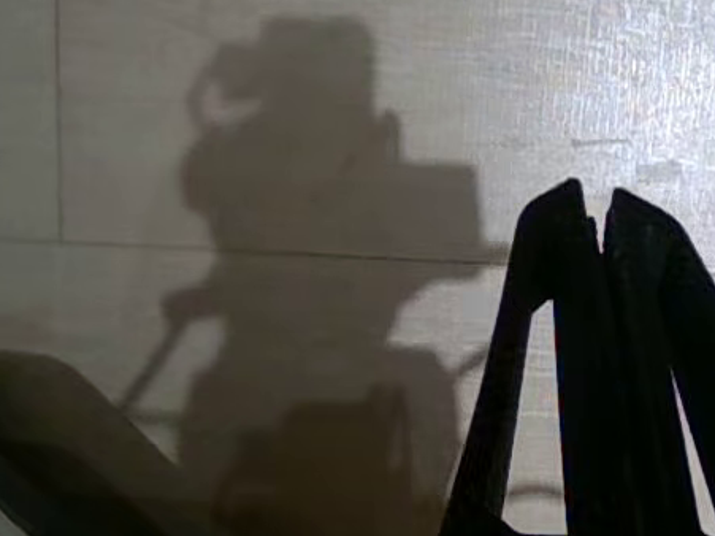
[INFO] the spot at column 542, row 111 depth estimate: 52.4cm
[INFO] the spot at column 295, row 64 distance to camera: 54.2cm
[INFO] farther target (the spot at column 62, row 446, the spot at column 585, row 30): the spot at column 62, row 446
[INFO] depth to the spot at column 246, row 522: 59.0cm
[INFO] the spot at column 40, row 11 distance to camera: 56.0cm
